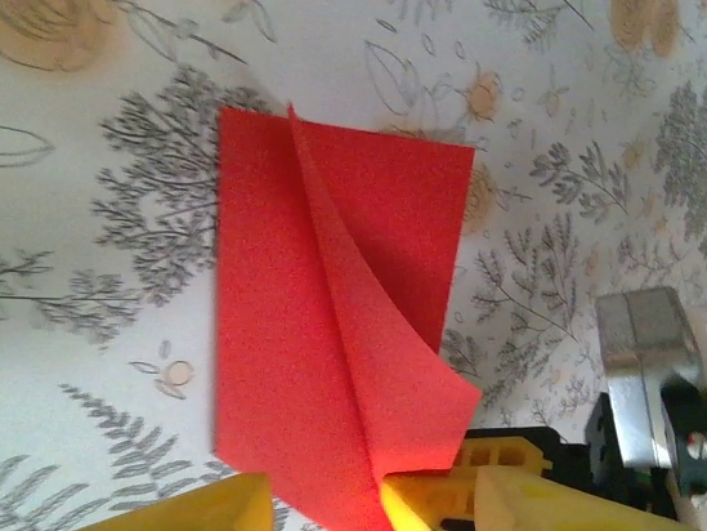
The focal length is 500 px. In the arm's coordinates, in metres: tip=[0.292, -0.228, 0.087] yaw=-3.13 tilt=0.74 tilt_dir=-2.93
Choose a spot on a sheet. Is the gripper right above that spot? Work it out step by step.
Sheet: pixel (322, 324)
Going straight down, the gripper lands at: (207, 374)
Gap right in the picture ≈ 0.038 m
Gap up in the picture ≈ 0.008 m
Picture right, in the arm's axes = (cos(yaw), sin(yaw)) = (cos(-3.13), sin(-3.13)) = (-1.000, -0.012)
Picture up, in the arm's axes = (-sin(yaw), cos(yaw)) = (0.012, -1.000)
Move = gap right · picture right + gap up · picture up = 0.038 · (-1.000, -0.012) + 0.008 · (0.012, -1.000) = (-0.038, -0.008) m
Goal = tip + move = (0.292, -0.228) + (-0.038, -0.008) = (0.254, -0.236) m
Length of the move = √((-0.038)² + (-0.008)²) = 0.039 m
Lined up (within 0.02 m)? 0.039 ≥ 0.02, so no
